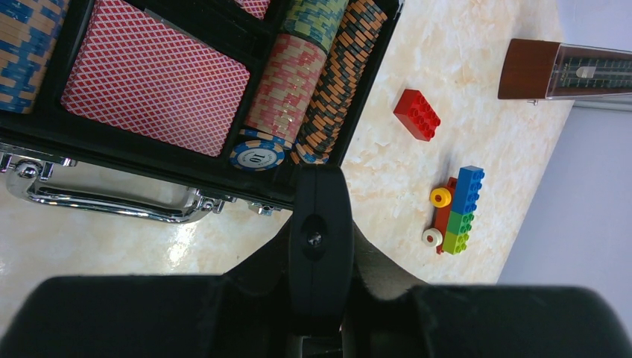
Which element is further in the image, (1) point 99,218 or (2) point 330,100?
(2) point 330,100

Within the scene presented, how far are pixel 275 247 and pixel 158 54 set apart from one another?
0.476 feet

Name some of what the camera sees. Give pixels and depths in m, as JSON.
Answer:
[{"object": "chips", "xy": [291, 82], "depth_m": 0.214}]

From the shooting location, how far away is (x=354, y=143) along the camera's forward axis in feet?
1.102

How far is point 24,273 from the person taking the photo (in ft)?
0.616

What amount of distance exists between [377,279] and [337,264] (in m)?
0.010

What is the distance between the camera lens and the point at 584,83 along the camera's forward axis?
449mm

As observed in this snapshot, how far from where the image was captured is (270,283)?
0.241ft

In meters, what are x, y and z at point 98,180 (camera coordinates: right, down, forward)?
(-0.138, 0.001, 0.197)

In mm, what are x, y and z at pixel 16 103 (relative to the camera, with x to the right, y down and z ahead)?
(-130, -32, 136)

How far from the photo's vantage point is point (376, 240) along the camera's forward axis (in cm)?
41.1

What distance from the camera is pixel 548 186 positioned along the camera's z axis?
85.0cm

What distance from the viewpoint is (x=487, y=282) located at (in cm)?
75.8

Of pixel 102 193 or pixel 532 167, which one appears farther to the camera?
pixel 532 167

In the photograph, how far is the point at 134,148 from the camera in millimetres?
177

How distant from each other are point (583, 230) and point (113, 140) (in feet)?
3.196

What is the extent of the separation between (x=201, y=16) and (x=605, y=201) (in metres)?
0.957

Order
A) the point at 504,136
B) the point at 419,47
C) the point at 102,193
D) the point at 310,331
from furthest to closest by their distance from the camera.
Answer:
the point at 504,136 > the point at 419,47 > the point at 102,193 > the point at 310,331
